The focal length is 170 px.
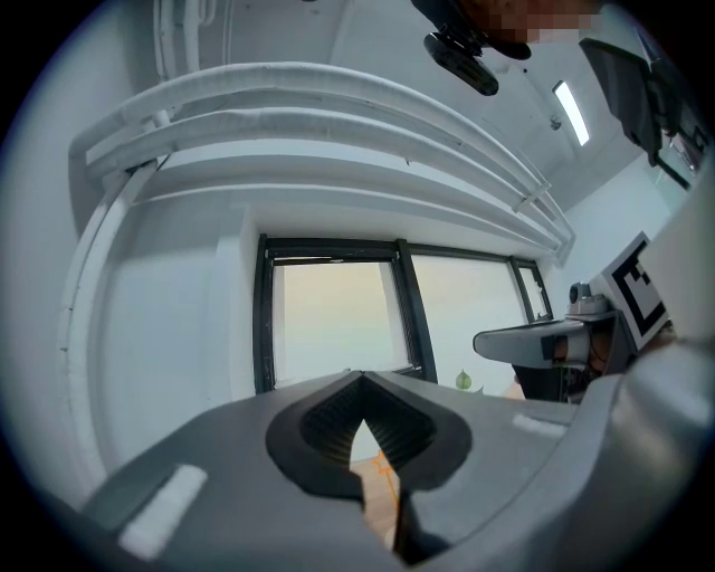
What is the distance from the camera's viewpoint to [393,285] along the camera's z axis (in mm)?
1081

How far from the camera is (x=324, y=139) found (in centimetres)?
58.5

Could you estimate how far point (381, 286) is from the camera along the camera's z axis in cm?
105.2

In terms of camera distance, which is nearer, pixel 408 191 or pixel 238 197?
pixel 238 197

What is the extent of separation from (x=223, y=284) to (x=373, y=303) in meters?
0.76

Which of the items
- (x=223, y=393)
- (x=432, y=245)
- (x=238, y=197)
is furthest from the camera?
(x=432, y=245)

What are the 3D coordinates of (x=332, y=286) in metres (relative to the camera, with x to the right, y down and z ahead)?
(-0.150, 0.000, 0.963)

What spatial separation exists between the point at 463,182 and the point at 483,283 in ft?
2.98

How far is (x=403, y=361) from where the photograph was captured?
92.6cm

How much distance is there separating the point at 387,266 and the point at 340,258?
12.98 inches

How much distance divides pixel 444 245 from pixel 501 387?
4.225 feet

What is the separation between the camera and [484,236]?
1152mm

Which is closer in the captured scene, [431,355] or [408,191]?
[431,355]

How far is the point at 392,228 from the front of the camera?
1000mm

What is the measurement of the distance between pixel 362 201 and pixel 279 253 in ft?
1.75

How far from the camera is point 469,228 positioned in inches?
41.12

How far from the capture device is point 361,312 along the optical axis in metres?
0.96

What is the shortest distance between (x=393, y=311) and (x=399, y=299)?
8.1 cm

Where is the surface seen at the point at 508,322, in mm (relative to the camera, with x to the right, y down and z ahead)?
(1441, 344, 1282)

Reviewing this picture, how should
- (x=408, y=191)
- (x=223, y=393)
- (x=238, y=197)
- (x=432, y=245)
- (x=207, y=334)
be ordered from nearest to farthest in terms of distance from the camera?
(x=223, y=393)
(x=207, y=334)
(x=238, y=197)
(x=408, y=191)
(x=432, y=245)

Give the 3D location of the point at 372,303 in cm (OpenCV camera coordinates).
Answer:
(8.5, 10.1, 99.8)

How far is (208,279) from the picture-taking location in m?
0.51

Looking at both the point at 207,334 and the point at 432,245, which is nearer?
the point at 207,334
